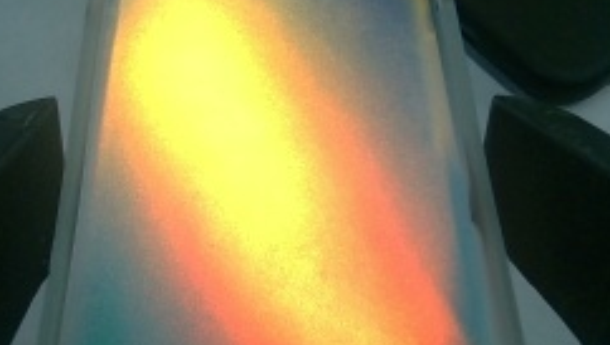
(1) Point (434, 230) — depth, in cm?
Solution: About 9cm
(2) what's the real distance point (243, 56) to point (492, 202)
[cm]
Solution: About 5cm
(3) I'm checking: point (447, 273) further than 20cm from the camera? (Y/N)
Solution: N
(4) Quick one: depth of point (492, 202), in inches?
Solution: About 4in
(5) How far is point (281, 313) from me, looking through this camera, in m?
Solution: About 0.08m
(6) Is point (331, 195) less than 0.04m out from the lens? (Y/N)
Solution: N
